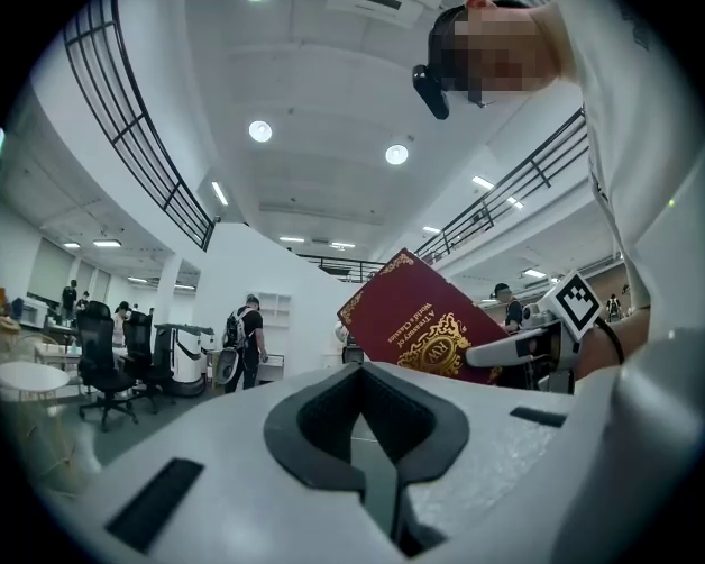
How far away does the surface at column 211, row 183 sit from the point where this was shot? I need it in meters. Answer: 4.21
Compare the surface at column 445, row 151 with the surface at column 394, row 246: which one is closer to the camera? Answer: surface at column 445, row 151
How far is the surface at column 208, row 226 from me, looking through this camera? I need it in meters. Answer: 3.45
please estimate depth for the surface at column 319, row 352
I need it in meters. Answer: 3.41
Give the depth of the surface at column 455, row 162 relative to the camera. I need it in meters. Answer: 3.96
